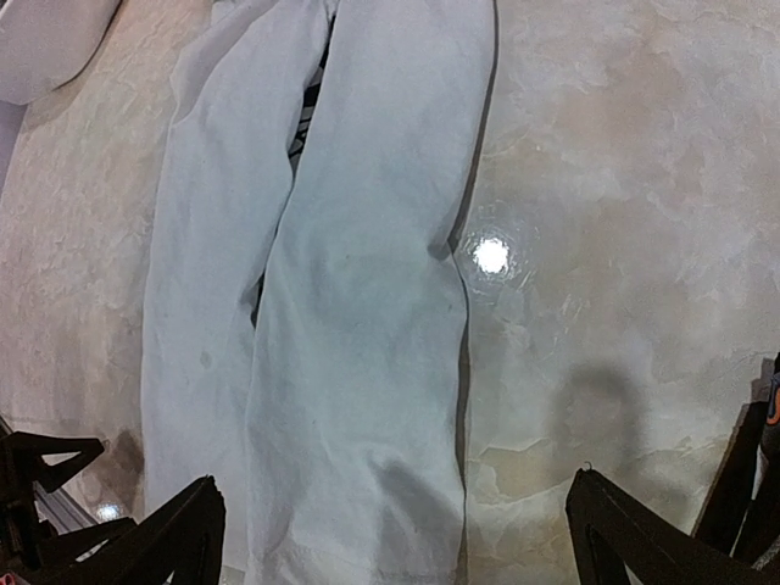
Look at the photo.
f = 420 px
Prompt: left or right of the jaws: the white cloth @ (318, 414)
Response: left

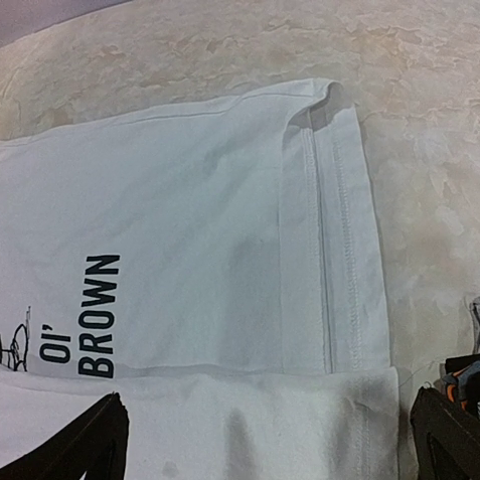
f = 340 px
Prompt: left or right of the jaws: the white cloth @ (220, 213)
Response: left

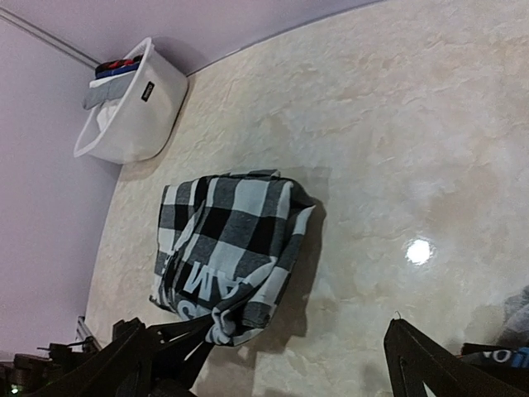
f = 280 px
Prompt: left or right of the jaws: the cloth @ (232, 227)
Response: left

